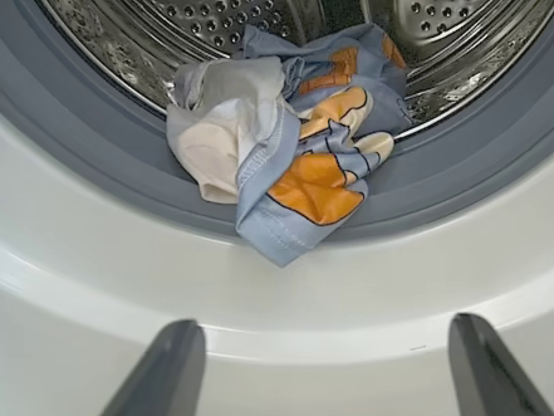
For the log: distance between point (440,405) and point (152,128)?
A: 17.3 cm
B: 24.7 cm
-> B
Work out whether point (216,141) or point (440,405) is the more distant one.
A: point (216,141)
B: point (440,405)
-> B
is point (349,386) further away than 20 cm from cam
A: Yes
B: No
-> A
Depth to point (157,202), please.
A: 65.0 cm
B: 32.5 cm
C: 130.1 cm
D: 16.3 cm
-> B
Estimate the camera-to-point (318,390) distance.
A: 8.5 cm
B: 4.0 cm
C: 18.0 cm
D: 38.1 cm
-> D
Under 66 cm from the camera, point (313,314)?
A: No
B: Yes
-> B
